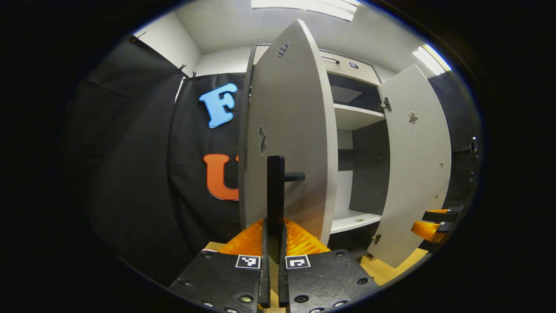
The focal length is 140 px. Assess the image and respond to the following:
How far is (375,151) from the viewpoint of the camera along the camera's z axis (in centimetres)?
45.8

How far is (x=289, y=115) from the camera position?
168 mm

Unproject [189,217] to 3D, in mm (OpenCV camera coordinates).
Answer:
(-541, 405, 661)

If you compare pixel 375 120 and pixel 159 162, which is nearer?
pixel 375 120

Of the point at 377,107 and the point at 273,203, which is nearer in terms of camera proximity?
the point at 273,203

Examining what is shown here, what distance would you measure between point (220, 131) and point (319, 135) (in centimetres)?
75.3

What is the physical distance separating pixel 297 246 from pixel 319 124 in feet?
0.39

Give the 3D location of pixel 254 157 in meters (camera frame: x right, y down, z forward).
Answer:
(-0.045, -0.005, 0.270)

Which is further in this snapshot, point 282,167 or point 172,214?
point 172,214

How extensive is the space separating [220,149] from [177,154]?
0.27m

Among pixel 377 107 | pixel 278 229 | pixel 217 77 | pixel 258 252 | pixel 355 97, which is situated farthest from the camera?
pixel 217 77

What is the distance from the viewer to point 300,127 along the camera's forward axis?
0.15m

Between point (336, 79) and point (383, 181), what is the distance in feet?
1.53

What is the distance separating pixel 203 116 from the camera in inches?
28.84

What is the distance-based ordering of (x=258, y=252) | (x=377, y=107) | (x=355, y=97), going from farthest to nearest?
1. (x=355, y=97)
2. (x=377, y=107)
3. (x=258, y=252)

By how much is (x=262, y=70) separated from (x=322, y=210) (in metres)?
0.34

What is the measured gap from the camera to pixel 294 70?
0.518 ft

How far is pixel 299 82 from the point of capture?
15.0cm

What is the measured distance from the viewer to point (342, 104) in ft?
2.02

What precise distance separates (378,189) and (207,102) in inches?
41.25

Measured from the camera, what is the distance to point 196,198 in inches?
26.73

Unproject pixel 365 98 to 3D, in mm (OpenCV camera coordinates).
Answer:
(392, -309, 471)

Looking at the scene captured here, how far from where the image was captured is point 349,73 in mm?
359
